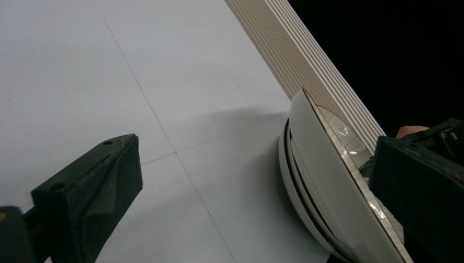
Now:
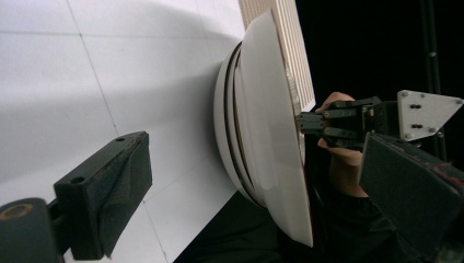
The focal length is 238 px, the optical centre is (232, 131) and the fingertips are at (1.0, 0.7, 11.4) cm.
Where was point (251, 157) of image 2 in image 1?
[326, 214]
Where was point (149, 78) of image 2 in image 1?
[225, 168]
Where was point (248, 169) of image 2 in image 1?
[330, 228]
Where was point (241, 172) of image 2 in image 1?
[326, 233]
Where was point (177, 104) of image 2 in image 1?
[251, 182]
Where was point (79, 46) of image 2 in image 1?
[176, 160]
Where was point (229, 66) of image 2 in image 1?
[285, 139]
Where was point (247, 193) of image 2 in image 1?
[341, 254]
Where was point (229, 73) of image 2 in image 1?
[287, 145]
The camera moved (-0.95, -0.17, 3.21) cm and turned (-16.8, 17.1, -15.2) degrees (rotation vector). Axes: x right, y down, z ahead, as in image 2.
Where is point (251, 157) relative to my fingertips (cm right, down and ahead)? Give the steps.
Same point in image 1: (326, 214)
Lens distortion: small, but the point shifts too little to triangulate reliably
Depth ≈ 14.9 cm
Right of the camera = (x − centre x) × depth / focal length = (251 − 232) × 14.9 / 238 = 1.2 cm
Down from the camera = (y − centre y) × depth / focal length = (157 − 131) × 14.9 / 238 = 1.6 cm
Offset = (right, down, depth) − fingertips = (1.2, 1.6, 14.9) − (1.0, 0.7, 11.4) = (0.2, 0.9, 3.5) cm
Between the fingers? no
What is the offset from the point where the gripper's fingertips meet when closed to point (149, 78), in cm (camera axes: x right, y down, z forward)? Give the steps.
Same point in image 1: (225, 168)
Lens distortion: small
With the camera's turn undone = (225, 168) rotated by (16.8, -17.1, 15.2) degrees = (151, 85)
Disparity in y = 85 − 78 = 7 px, too small to triangulate
Depth ≈ 16.4 cm
Right of the camera = (x − centre x) × depth / focal length = (149 − 232) × 16.4 / 238 = -5.7 cm
Down from the camera = (y − centre y) × depth / focal length = (78 − 131) × 16.4 / 238 = -3.7 cm
Offset = (right, down, depth) − fingertips = (-5.7, -3.7, 16.4) − (1.0, 0.7, 11.4) = (-6.7, -4.4, 5.0) cm
Between the fingers? no
